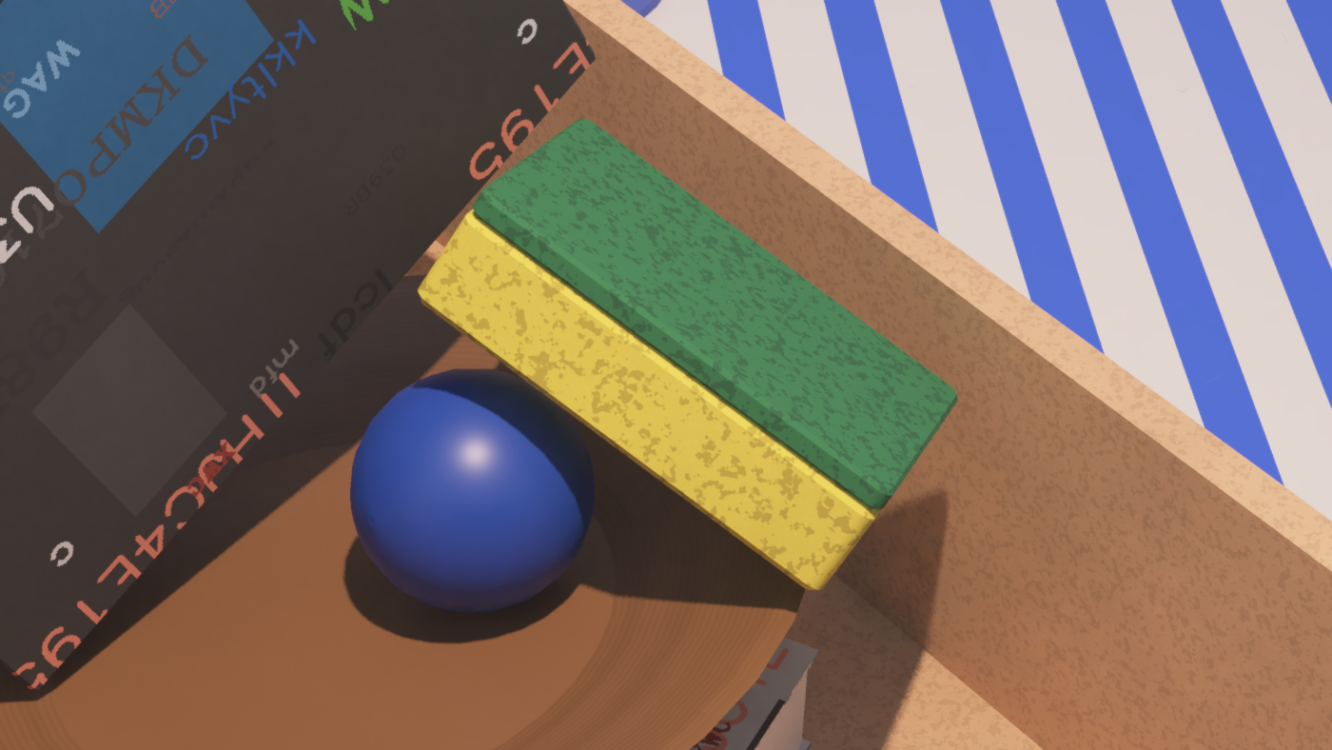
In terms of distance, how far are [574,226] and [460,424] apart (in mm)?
53

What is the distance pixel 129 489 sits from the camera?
757 mm

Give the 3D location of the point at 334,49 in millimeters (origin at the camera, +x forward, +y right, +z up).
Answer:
(737, -73, 72)

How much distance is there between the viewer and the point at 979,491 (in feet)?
2.633

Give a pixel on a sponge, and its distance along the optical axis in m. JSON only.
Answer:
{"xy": [689, 348], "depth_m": 0.716}

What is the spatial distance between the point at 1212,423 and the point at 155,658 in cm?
31.1

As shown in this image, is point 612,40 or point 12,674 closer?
point 12,674

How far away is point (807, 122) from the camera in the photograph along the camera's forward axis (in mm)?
1023

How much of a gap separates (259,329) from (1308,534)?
0.787ft

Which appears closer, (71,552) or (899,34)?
(71,552)

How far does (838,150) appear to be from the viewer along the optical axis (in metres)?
1.013

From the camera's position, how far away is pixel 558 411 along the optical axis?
76.1 cm

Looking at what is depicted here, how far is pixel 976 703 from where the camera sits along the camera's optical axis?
0.838 metres

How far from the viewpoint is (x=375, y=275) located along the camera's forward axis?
0.785 metres

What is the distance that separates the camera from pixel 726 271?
29.81 inches

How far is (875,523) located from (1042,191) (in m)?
0.190

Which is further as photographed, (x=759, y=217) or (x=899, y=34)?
(x=899, y=34)

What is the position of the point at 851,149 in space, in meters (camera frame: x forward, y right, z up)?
(1.013, 0.056, 0.068)
